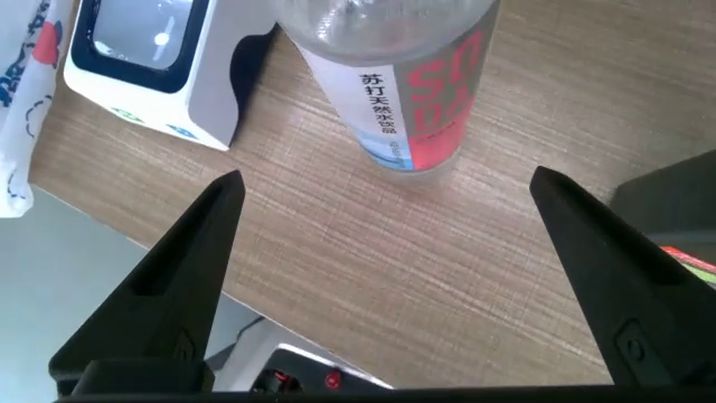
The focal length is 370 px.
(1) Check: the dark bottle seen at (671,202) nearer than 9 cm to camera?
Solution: no
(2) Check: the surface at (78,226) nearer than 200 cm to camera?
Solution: yes
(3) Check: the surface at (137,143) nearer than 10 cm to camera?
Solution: no
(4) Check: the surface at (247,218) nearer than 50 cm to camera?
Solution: yes
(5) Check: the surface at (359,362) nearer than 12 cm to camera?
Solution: no
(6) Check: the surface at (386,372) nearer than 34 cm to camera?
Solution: yes
